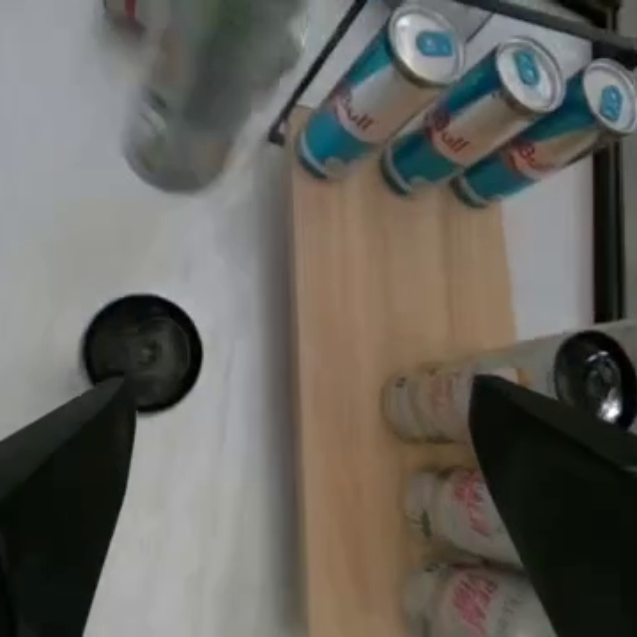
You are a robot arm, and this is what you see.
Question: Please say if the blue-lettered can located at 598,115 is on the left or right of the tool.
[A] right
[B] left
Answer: A

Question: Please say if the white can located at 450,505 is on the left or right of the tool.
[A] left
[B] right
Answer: B

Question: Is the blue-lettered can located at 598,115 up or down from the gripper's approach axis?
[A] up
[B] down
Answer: A

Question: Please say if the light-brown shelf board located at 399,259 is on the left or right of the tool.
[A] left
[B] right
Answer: B

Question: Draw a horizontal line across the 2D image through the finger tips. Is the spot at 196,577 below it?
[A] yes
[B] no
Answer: A

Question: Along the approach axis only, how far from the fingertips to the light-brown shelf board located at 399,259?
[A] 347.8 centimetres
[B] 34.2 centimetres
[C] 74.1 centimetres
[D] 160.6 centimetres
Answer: B

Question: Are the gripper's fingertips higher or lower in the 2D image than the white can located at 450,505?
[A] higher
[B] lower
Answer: A

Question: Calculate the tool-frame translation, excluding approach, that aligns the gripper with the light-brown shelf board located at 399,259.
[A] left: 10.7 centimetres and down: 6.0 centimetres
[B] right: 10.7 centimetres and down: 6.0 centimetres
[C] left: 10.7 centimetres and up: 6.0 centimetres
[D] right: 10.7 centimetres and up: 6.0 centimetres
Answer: B

